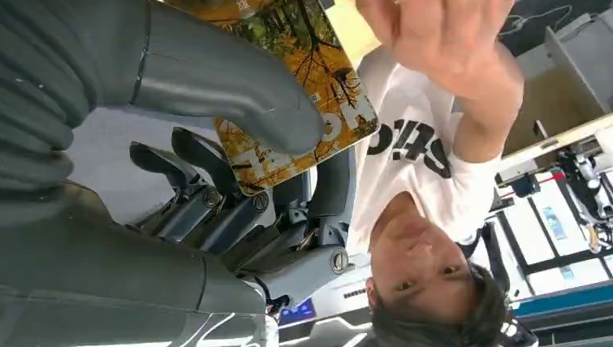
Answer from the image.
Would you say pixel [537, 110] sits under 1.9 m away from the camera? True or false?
false
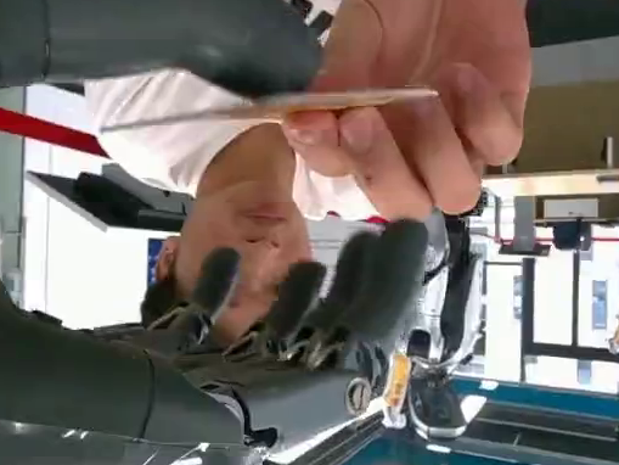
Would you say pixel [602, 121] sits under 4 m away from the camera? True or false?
true
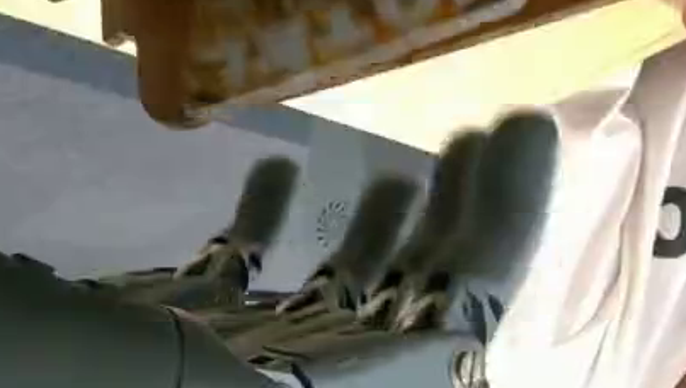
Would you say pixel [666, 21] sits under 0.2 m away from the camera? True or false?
false
